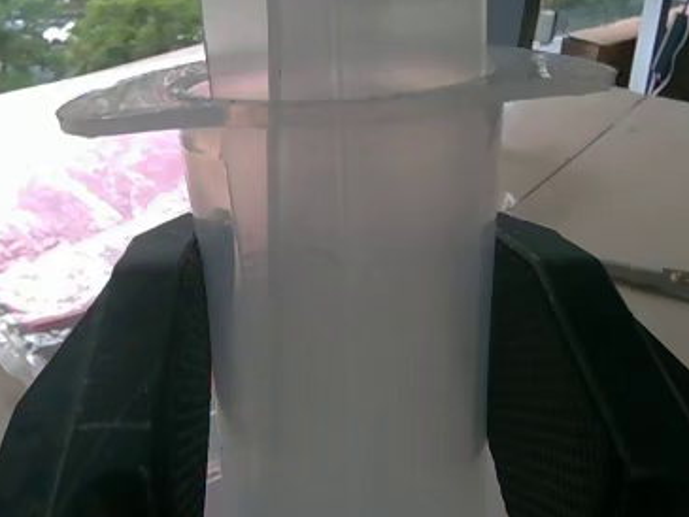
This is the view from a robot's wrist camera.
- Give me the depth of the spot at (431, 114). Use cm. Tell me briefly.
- From the lens, the spot at (431, 114) is about 7.9 cm away.
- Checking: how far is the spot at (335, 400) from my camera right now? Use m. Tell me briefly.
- From where the picture was taken, the spot at (335, 400) is about 0.087 m away.
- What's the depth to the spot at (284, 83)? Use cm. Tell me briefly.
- In camera coordinates, the spot at (284, 83) has a depth of 7.6 cm.
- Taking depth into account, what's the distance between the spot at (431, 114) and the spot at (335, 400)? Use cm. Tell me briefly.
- The spot at (335, 400) lies at a distance from the spot at (431, 114) of about 3.4 cm.
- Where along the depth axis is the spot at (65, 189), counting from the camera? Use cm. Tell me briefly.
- The estimated depth of the spot at (65, 189) from the camera is 40.4 cm.
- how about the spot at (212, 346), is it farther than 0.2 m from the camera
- Nope
